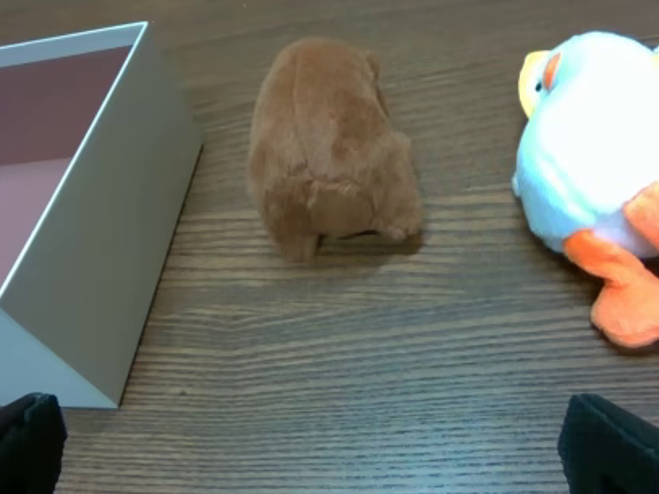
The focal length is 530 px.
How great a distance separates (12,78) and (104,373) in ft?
0.72

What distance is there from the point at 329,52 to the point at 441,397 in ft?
0.55

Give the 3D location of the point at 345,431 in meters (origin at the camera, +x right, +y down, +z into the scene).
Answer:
(0.006, 0.077, 0.221)

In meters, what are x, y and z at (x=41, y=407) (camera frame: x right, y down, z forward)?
(-0.050, 0.028, 0.089)

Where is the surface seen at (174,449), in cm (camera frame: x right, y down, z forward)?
(-6.8, 8.8, 22.8)

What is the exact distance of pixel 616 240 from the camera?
222mm

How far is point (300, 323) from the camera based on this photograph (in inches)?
10.13

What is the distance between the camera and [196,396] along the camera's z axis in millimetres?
242

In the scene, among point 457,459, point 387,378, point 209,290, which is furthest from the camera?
point 209,290

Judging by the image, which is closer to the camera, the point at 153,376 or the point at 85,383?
the point at 85,383

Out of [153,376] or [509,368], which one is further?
[153,376]

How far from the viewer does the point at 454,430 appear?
21.4 centimetres

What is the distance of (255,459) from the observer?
22.0 cm

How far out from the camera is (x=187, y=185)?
32.7cm

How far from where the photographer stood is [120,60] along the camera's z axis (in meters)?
0.31

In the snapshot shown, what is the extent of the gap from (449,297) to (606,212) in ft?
0.25

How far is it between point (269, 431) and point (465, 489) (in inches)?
3.20

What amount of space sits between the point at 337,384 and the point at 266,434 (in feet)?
0.12

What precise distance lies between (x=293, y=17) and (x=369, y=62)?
0.22 m

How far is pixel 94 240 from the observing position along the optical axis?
0.23 meters

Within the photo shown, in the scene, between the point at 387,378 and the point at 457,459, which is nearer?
the point at 457,459

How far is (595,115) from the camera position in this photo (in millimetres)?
222

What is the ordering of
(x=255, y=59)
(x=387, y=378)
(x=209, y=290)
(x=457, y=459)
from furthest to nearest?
(x=255, y=59)
(x=209, y=290)
(x=387, y=378)
(x=457, y=459)
